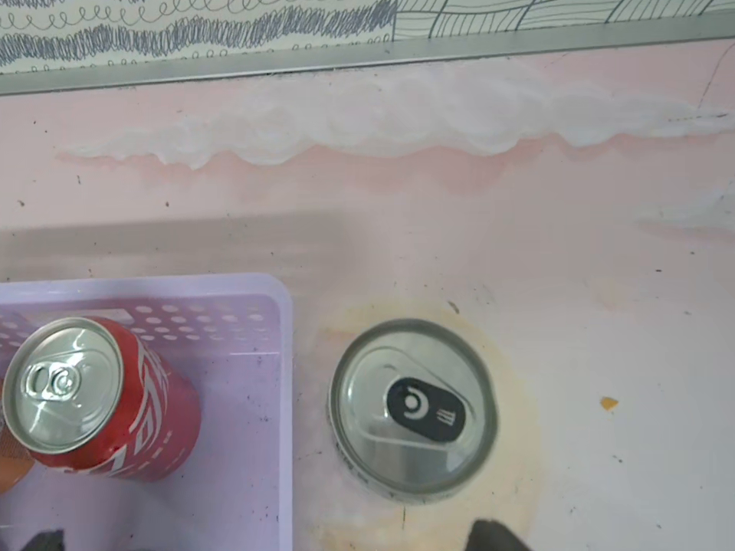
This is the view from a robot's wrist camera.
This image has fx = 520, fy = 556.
Depth of the surface at 240,330 from the viewer?
A: 5.2 centimetres
B: 9.3 centimetres
C: 16.6 centimetres
D: 29.6 centimetres
D
Could you work out the distance between the surface at 455,169 and the surface at 174,201?
A: 20.6 centimetres
B: 37.1 centimetres
A
Of the surface at 174,201 and the surface at 106,385, which is a longer way from the camera?
A: the surface at 106,385
B: the surface at 174,201
B
how far the surface at 655,541 from the surface at 106,385
A: 28.5 centimetres
B: 13.1 centimetres
A
